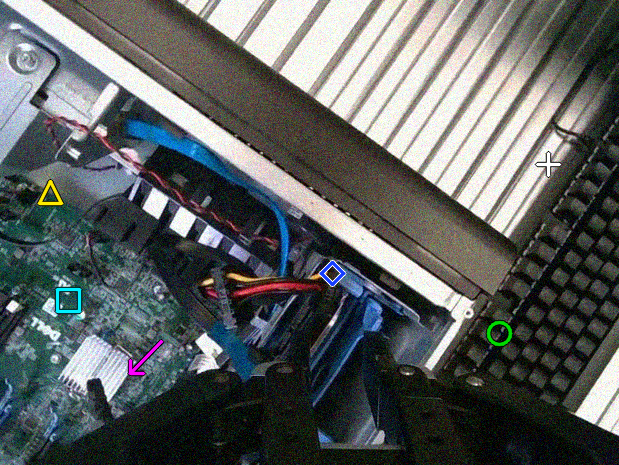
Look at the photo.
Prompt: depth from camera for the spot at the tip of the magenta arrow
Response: 31.8 cm

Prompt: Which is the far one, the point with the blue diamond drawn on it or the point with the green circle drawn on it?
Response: the point with the green circle drawn on it

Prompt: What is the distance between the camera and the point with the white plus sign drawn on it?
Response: 36.5 cm

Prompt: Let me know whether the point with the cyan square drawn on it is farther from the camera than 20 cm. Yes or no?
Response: yes

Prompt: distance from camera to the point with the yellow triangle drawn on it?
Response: 32.0 cm

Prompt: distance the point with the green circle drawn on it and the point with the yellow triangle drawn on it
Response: 40.3 cm

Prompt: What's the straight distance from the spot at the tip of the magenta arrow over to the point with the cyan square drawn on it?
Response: 8.0 cm

